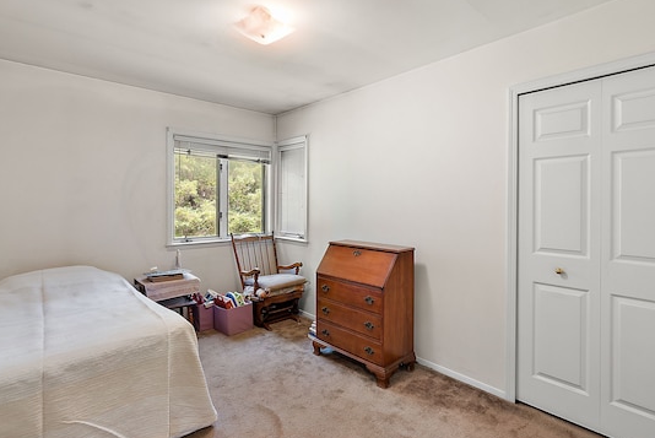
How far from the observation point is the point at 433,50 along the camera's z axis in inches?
101

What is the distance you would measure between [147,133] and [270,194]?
5.23 ft

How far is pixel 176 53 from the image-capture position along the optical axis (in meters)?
2.72

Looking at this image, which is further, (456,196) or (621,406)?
(456,196)

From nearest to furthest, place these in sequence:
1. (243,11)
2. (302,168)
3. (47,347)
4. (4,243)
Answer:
(47,347) < (243,11) < (4,243) < (302,168)

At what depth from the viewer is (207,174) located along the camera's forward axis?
4.11m

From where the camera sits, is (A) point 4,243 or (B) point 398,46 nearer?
(B) point 398,46

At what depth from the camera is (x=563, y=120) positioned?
2.12 m

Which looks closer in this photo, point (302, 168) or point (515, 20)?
point (515, 20)

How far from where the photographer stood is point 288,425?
2.19 metres

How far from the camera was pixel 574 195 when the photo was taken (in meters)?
2.09

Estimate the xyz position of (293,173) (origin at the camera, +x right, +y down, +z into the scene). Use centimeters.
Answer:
(-42, -59, 444)

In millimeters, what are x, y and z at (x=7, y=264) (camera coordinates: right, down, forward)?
(-2661, 372, 3012)

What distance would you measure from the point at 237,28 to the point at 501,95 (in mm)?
1894

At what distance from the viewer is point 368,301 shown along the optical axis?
274 centimetres

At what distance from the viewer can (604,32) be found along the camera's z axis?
1907 mm

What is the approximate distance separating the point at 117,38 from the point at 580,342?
3727 mm

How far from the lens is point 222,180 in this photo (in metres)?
4.21

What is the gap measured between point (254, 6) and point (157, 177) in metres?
2.30

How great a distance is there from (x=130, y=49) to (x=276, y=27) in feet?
4.22

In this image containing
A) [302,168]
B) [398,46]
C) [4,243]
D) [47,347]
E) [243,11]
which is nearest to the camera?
[47,347]

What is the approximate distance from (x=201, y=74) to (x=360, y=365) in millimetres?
2949

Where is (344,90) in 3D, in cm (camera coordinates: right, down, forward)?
(18, -135, 354)
